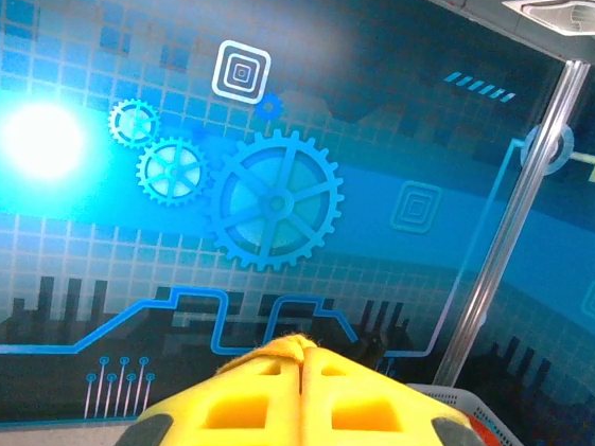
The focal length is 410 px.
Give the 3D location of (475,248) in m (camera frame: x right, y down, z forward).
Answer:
(0.446, 0.064, 1.034)

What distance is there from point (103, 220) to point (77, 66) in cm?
24.9

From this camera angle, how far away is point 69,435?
0.756m

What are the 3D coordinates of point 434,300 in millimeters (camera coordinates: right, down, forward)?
(347, 196, 1049)

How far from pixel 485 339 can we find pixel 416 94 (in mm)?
653

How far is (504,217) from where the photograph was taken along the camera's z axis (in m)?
1.023

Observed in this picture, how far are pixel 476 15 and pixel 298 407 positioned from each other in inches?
34.58

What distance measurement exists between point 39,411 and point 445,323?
0.941 m

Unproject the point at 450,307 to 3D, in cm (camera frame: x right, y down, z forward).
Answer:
(39.8, 22.1, 107.7)

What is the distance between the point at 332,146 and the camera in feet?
2.645

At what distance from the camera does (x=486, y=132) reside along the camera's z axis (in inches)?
36.28

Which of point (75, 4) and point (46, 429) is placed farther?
point (46, 429)

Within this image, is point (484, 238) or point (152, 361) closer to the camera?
point (152, 361)

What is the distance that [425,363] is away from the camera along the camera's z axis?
3.671 ft

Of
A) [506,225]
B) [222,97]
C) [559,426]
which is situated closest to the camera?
[222,97]

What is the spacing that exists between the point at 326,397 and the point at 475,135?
3.143 ft

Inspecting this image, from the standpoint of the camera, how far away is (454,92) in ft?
2.807

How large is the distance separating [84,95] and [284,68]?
0.328m

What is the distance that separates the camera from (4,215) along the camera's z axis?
2.110 feet

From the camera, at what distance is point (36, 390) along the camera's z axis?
29.82 inches

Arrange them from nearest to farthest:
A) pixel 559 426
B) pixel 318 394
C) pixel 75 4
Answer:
pixel 318 394 → pixel 75 4 → pixel 559 426

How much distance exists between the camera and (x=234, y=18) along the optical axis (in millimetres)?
661
